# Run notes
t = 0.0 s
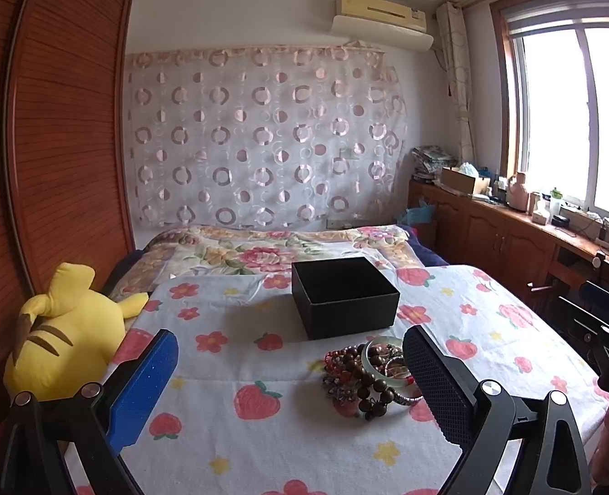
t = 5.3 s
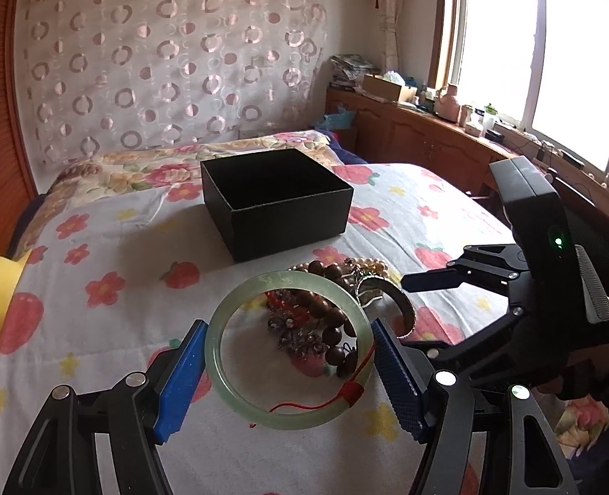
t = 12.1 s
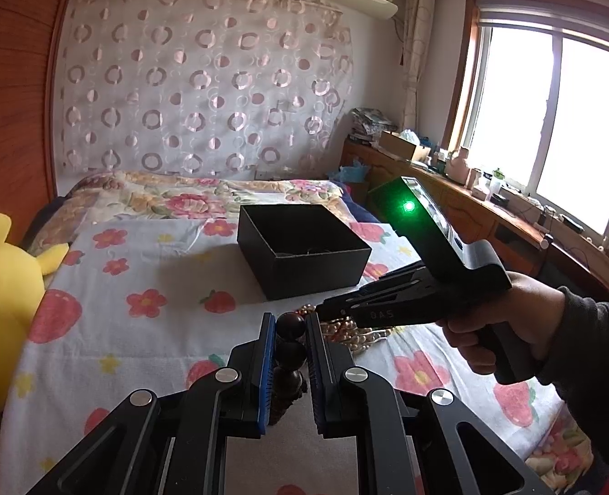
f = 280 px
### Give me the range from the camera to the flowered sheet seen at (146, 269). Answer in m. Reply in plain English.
Maybe 0.29 m.

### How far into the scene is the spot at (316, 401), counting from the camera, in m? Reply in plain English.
The depth is 0.07 m.

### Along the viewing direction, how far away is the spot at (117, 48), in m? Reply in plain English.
Approximately 1.23 m.

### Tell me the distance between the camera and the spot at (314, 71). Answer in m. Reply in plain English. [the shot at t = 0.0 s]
The camera is 1.89 m from the spot at (314, 71).

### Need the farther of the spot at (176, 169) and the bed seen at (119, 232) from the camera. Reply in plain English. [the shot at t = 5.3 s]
I'd go with the spot at (176, 169).

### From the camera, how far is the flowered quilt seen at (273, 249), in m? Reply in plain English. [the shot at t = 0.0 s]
I'd estimate 1.36 m.

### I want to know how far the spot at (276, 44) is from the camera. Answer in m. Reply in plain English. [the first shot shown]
Roughly 1.77 m from the viewpoint.

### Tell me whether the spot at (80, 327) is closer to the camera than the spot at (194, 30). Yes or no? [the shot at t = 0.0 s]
yes

